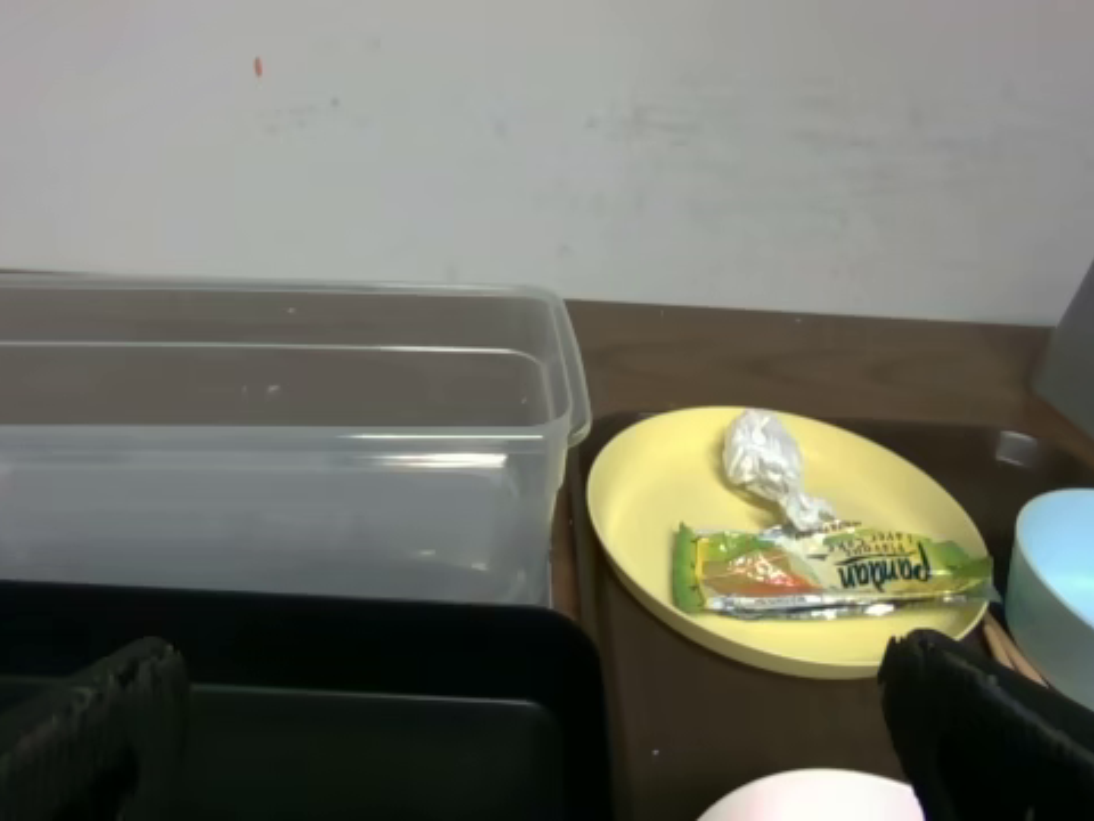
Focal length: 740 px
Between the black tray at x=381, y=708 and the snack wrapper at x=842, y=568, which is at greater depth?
The snack wrapper lies farther out.
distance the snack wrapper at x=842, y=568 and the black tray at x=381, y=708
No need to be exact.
My estimate is 208mm.
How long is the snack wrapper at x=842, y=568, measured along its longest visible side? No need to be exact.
About 140mm, I think.
